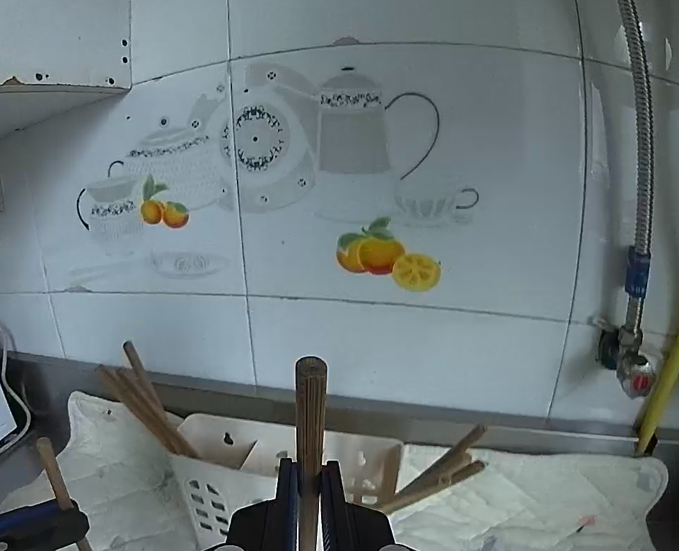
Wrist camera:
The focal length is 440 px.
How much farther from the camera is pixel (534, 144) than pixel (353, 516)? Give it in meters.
Roughly 0.262 m.
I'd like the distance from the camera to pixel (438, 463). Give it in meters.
About 0.242 m.
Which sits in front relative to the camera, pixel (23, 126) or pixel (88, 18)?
Looks like pixel (88, 18).
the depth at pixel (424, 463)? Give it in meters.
Looks like 0.416 m.
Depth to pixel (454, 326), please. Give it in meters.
Roughly 0.412 m.
